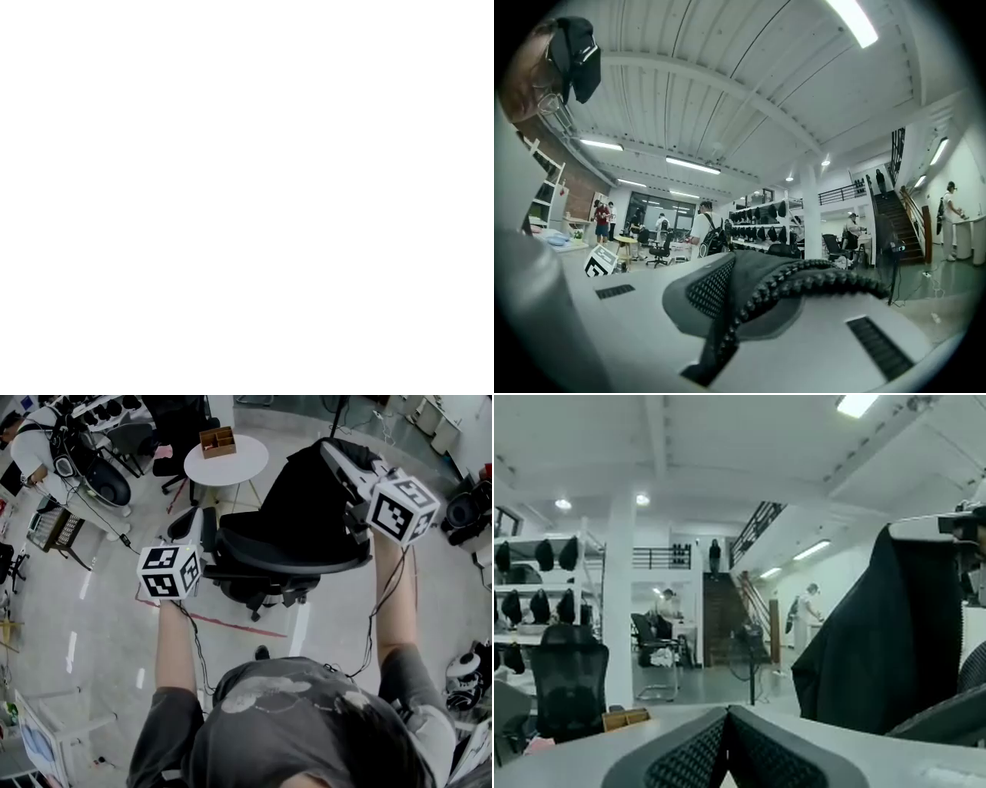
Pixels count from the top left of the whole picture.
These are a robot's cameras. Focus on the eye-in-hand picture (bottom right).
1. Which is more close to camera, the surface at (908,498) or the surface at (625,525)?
surface at (625,525)
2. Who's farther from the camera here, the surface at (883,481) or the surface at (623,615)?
surface at (883,481)
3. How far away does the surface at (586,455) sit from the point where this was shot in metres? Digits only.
1.84
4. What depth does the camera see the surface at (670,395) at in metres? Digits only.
1.36
